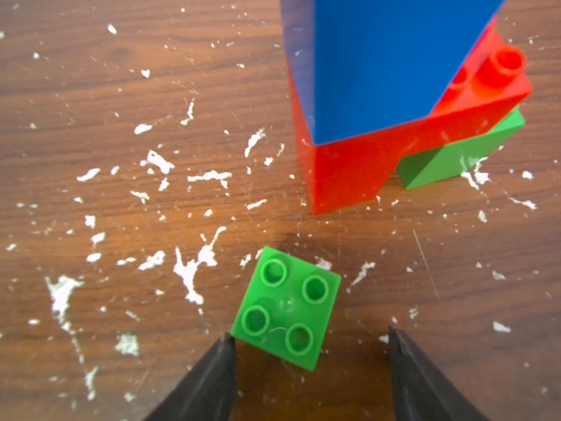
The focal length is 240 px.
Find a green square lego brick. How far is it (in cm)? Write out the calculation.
Pixel: (283, 316)
Opposite edges: (246, 291), (327, 324)
Apparent size = √((327 − 246)² + (324 − 291)²) = 87 px
Real size ≈ 3.0 cm
Depth = focal length × real size ÷ apparent size = 240 × 3.0 ÷ 87 = 8.3 cm
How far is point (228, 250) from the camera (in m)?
0.110
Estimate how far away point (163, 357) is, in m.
0.099
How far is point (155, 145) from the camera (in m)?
0.128
